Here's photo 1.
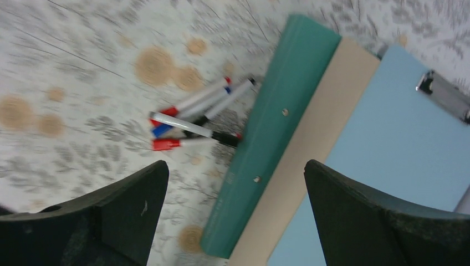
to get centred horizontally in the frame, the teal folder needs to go left.
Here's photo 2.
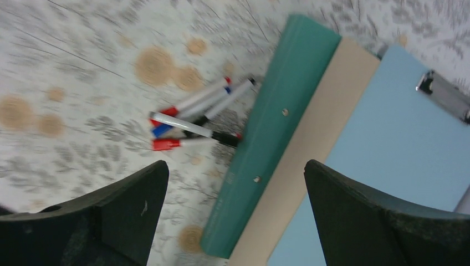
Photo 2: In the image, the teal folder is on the right.
